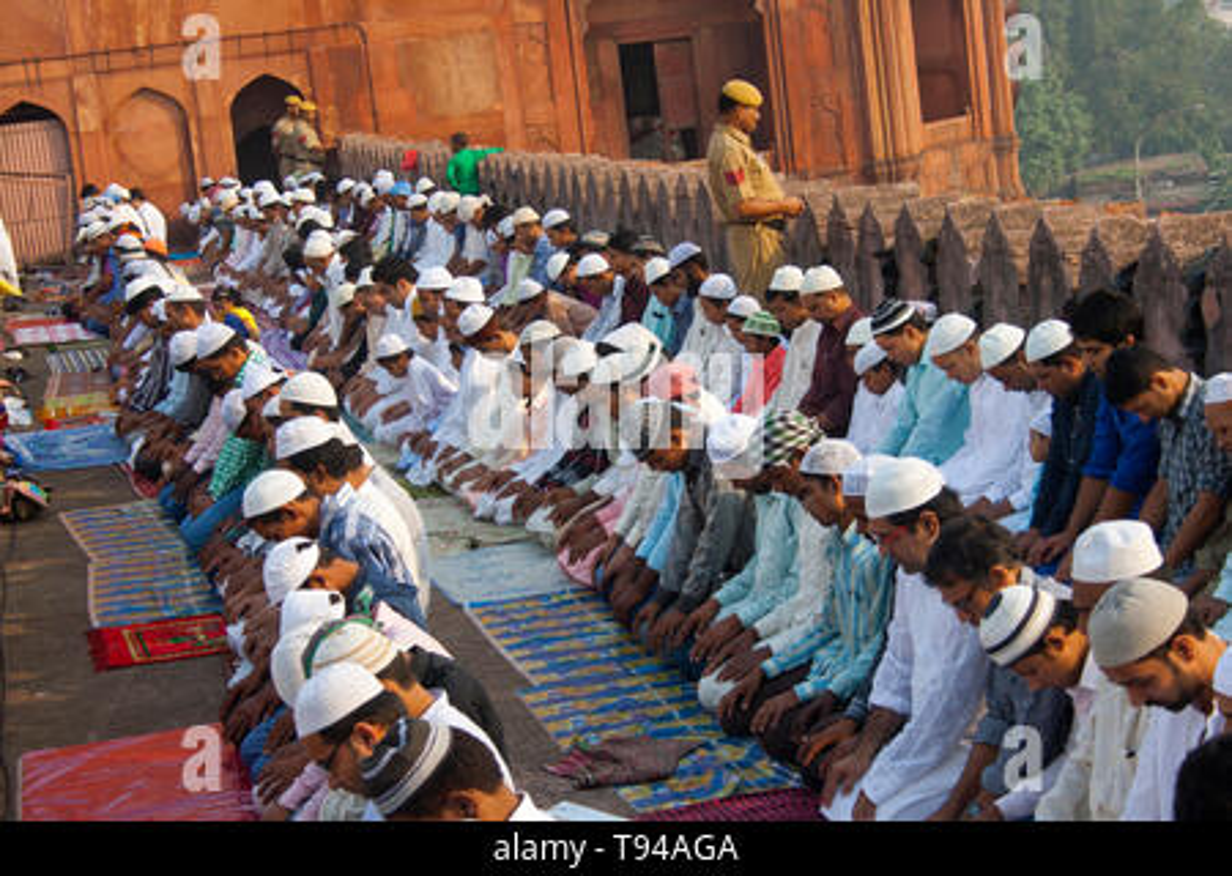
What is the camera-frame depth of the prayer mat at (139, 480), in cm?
1052.3
